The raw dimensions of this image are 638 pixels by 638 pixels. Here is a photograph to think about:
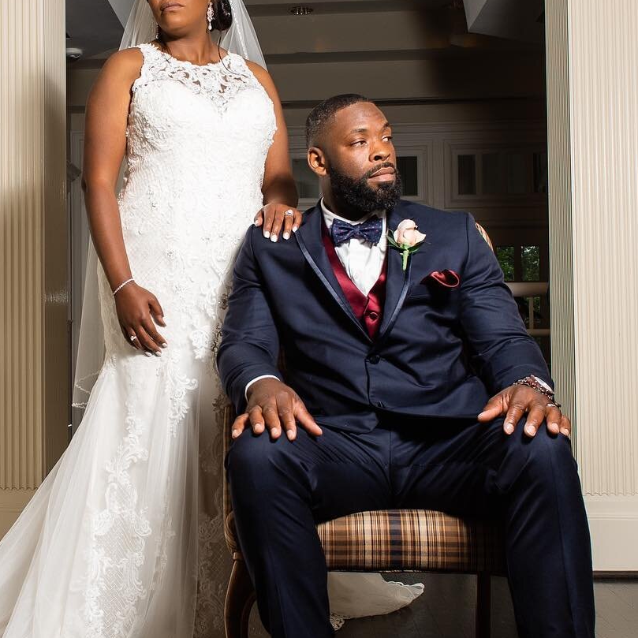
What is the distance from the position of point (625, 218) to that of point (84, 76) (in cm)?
548

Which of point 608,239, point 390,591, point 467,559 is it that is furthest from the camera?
point 608,239

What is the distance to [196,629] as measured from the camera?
2.79 metres

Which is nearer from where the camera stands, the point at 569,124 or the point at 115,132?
the point at 115,132

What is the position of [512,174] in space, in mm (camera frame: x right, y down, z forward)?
(1686, -1272, 9053)

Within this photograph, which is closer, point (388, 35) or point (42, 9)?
point (42, 9)

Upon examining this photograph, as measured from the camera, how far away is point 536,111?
29.2 feet

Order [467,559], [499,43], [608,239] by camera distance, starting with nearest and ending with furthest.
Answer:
1. [467,559]
2. [608,239]
3. [499,43]

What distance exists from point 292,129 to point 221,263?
6174 millimetres

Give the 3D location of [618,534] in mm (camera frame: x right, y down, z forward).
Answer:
(1150, 830, 4057)

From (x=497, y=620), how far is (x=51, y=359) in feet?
6.73

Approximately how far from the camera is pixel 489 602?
2754 millimetres

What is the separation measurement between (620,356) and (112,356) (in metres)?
2.19

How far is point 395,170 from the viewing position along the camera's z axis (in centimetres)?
254

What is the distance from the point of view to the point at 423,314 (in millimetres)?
2482

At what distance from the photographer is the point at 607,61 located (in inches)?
163

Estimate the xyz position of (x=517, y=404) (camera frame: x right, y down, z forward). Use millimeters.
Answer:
(410, 178, 2155)

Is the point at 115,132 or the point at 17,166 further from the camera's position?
the point at 17,166

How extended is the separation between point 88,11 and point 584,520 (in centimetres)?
476

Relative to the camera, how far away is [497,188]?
29.7 feet

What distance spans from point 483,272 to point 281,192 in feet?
2.57

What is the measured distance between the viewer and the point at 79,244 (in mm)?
8480

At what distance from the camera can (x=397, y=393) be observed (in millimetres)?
2376
